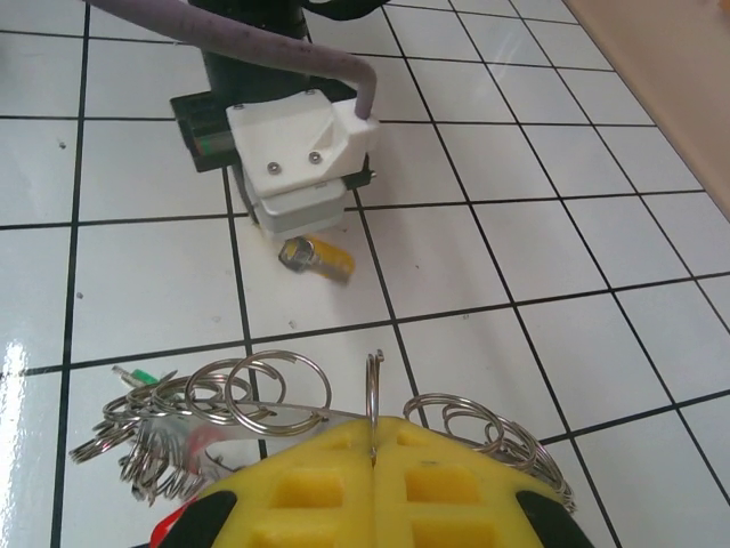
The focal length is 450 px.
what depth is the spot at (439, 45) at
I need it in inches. 20.1 in
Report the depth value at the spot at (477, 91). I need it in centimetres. 48.0 cm
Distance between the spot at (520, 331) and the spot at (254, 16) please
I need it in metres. 0.265 m
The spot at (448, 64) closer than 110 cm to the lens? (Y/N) Y
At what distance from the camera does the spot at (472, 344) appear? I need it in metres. 0.320 m
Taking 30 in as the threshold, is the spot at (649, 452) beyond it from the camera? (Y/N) N
